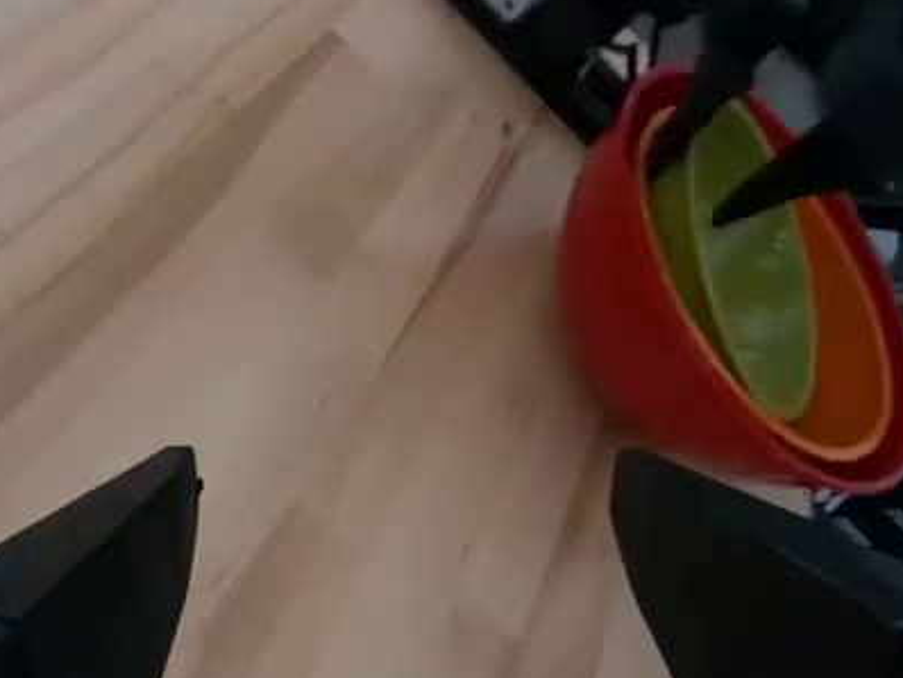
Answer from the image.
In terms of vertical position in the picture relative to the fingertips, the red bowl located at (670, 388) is further up.
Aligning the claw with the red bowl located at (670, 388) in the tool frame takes 14 centimeters to the right and 8 centimeters down.
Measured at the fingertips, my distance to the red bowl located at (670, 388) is 29 centimeters.
